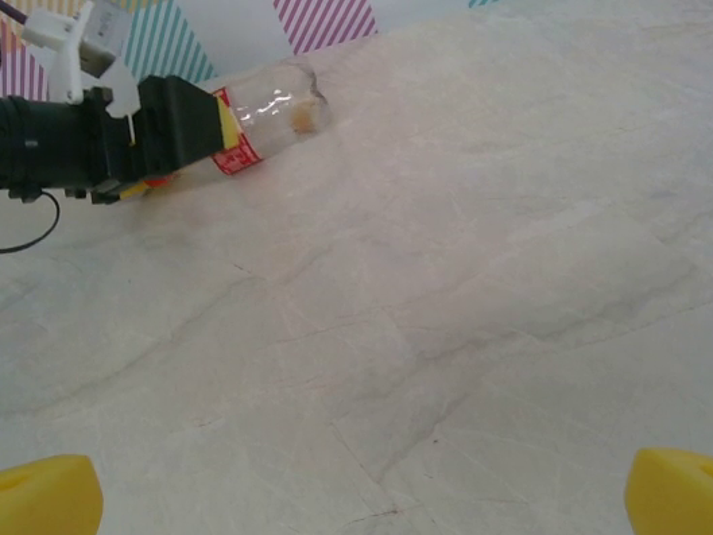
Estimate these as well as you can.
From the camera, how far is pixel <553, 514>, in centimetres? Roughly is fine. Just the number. 23
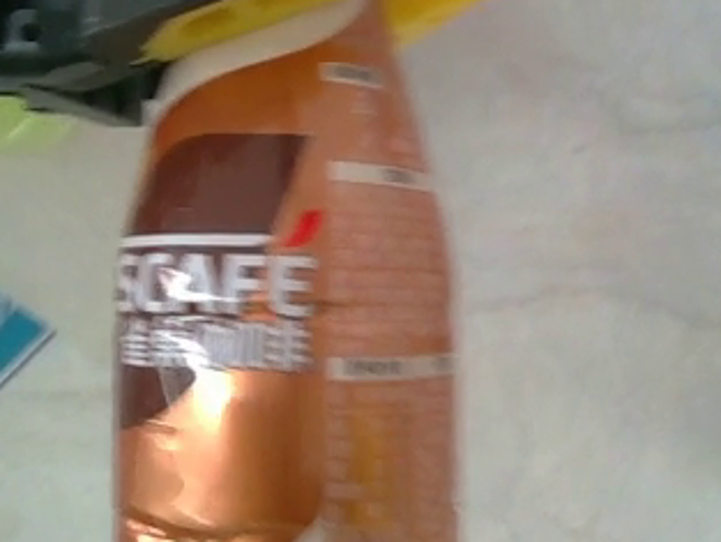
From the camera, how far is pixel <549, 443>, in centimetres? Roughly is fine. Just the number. 39
